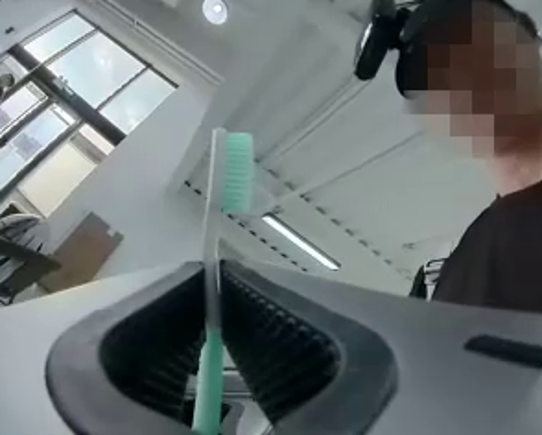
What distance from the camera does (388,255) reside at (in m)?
3.595

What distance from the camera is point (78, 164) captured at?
4068mm

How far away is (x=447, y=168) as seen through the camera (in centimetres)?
209.1

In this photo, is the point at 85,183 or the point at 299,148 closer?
the point at 299,148

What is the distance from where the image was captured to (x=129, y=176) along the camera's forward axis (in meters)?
4.182

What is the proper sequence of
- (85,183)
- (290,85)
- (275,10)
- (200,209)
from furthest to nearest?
(200,209), (85,183), (290,85), (275,10)

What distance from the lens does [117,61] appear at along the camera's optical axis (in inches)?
176.47

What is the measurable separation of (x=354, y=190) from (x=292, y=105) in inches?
43.35

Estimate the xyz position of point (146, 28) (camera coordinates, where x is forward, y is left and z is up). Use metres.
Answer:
(4.155, 2.356, 3.598)

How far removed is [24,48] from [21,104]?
4.458 feet

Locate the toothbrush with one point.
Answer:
[211, 384]

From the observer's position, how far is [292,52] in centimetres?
174.5

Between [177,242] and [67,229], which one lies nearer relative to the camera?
[67,229]

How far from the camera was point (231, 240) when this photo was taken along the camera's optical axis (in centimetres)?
489.2

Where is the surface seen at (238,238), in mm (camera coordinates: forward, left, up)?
(4955, 551, -378)

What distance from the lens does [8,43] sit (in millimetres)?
3121

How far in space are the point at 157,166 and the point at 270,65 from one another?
3192 millimetres

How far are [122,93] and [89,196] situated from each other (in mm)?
2235
